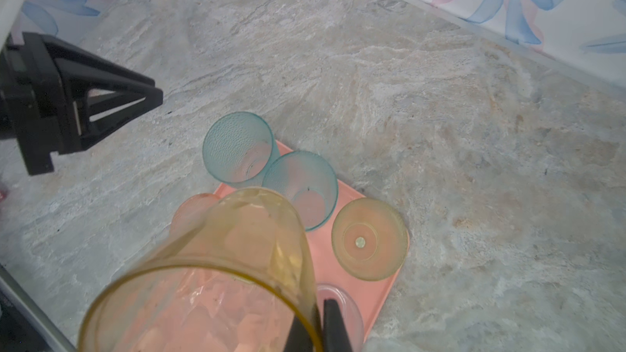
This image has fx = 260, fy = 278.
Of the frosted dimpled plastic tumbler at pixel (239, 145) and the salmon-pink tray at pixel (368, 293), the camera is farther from the salmon-pink tray.
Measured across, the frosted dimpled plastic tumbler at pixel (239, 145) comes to 0.080m.
